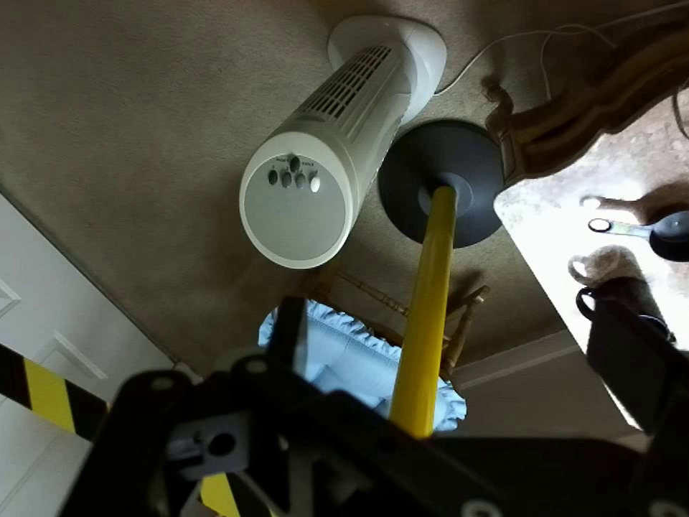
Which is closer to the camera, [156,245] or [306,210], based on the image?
[306,210]

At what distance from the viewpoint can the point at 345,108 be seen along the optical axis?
0.785m

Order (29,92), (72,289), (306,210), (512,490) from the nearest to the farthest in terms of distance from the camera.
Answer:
(512,490)
(306,210)
(29,92)
(72,289)

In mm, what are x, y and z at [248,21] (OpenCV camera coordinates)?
(-221, -547, 1221)

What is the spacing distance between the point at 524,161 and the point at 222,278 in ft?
3.698

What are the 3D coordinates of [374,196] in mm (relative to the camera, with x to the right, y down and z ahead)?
(81, -170, 1440)

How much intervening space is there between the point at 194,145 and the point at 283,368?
1418 mm

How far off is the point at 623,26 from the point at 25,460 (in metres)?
1.816

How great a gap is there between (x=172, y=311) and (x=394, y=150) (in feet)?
3.216

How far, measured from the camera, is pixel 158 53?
4.280ft

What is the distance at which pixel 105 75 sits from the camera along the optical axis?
136.6 cm

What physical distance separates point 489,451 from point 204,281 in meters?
1.688

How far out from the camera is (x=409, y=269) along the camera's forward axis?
5.090 feet

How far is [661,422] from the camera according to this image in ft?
0.297

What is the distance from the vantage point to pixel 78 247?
5.689 feet

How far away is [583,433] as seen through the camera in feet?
4.742

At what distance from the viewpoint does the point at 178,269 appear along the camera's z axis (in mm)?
1705

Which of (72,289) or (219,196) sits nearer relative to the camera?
(219,196)

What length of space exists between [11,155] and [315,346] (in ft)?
3.742

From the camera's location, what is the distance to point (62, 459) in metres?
1.552

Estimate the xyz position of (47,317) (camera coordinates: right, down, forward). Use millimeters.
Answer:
(-935, 187, 1661)

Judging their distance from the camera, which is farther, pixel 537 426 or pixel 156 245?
pixel 156 245

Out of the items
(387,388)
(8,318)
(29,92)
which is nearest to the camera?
(387,388)
